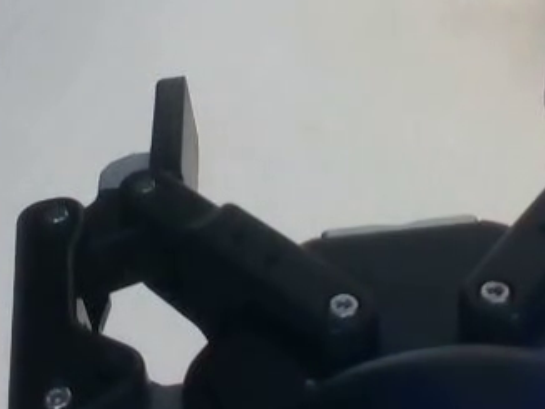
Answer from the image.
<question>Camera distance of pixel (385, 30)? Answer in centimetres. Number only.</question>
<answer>42.6</answer>
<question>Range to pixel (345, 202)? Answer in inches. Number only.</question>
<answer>19.5</answer>
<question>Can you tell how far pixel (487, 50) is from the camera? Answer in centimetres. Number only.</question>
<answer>43.7</answer>
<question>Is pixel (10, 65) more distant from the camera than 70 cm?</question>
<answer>no</answer>
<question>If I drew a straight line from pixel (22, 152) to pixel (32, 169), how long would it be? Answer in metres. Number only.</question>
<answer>0.011</answer>
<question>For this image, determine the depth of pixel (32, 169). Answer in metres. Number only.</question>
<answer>0.465</answer>
